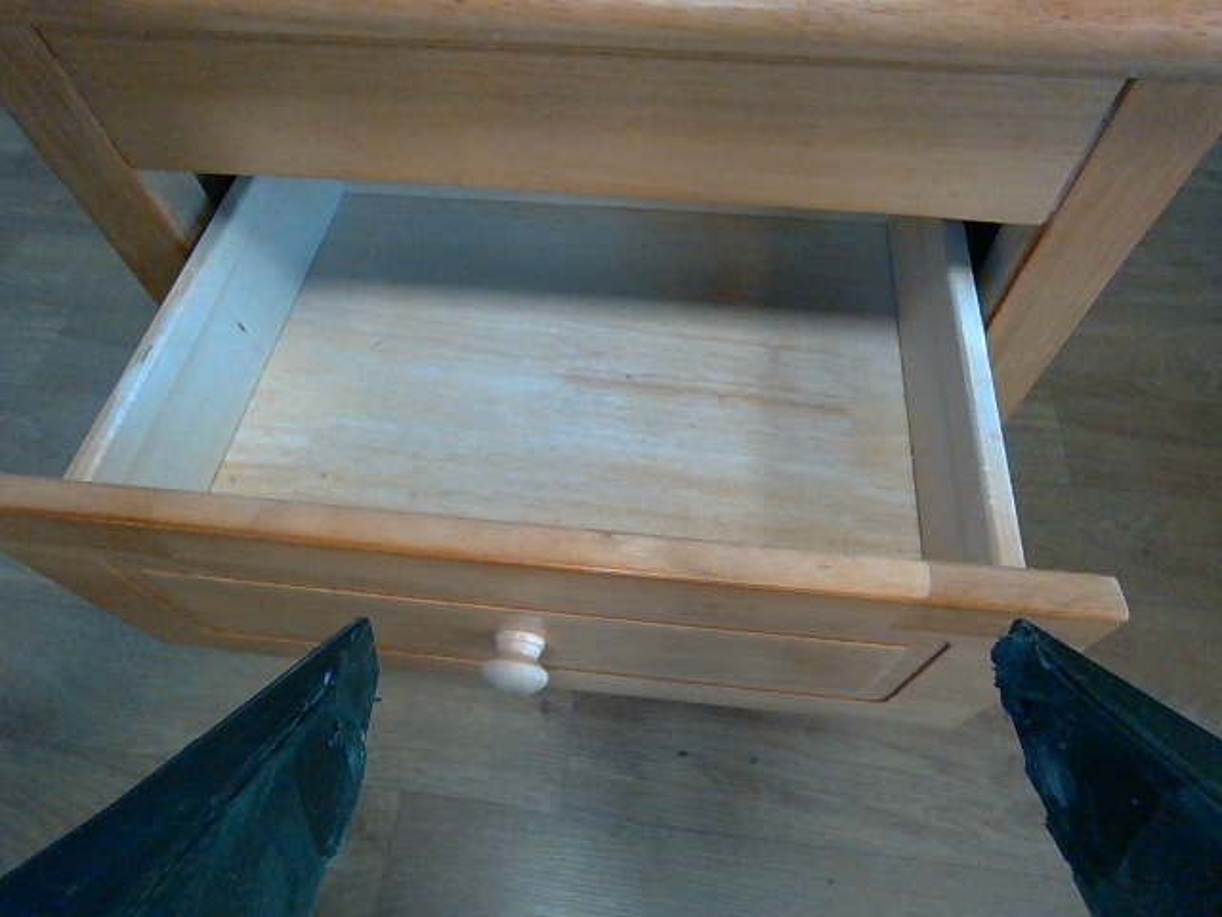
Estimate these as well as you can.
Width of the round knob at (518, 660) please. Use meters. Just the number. 0.019
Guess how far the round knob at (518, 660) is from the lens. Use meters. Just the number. 0.265
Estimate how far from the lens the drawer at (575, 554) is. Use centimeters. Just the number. 21.6
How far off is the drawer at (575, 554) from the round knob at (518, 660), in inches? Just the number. 2.7
